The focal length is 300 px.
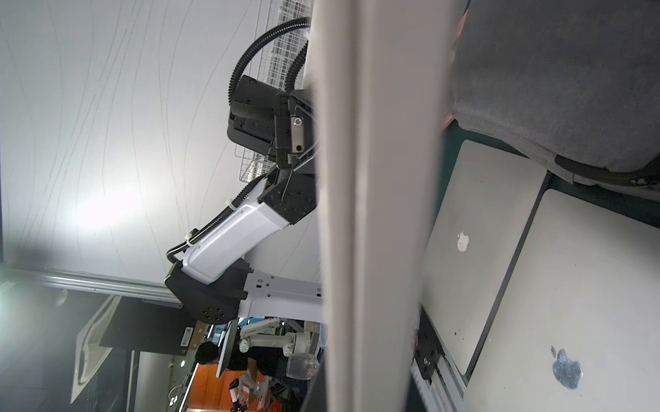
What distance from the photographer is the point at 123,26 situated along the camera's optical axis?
0.652 meters

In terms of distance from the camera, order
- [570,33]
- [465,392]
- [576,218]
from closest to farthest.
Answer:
[570,33], [576,218], [465,392]

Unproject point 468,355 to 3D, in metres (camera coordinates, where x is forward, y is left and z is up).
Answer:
(0.422, -0.197, -0.196)

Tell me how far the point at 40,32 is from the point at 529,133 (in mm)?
915

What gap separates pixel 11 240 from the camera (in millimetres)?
789

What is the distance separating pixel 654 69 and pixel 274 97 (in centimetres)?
31.3

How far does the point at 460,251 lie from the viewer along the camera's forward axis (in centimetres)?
48.3

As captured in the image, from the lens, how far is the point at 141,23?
0.651 m

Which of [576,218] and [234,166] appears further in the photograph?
[234,166]

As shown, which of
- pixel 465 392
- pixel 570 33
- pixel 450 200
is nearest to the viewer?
pixel 570 33

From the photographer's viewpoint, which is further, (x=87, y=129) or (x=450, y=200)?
(x=87, y=129)

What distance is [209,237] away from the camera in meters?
0.434

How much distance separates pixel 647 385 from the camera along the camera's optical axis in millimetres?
226

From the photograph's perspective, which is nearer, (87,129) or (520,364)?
(520,364)

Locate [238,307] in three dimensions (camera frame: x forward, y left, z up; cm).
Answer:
(49.4, 14.0, -14.7)

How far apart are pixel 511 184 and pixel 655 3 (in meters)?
0.243

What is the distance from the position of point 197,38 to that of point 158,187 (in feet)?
1.113

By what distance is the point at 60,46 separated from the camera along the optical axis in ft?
2.168

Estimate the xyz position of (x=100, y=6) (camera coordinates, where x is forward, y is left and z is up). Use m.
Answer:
(0.639, 0.471, 0.386)

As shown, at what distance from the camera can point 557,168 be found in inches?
10.97

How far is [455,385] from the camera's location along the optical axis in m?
0.439

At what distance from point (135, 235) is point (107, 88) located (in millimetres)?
329

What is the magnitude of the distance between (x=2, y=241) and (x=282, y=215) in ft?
2.701
